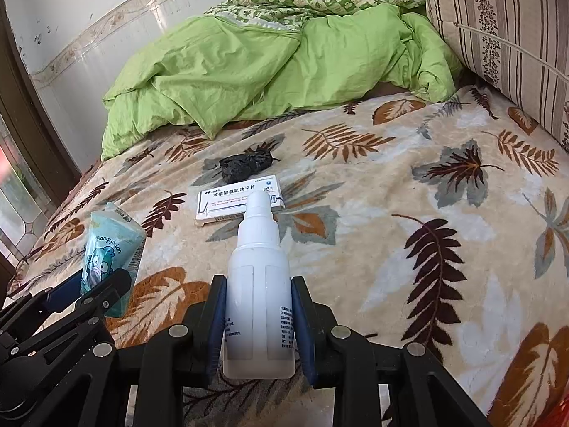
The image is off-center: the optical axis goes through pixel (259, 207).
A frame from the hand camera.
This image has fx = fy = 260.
Write the position of the white spray bottle relative to the camera as x, y, z, in inches, using the axes x right, y forward, z up.

(0.0, 4.1, -1.1)

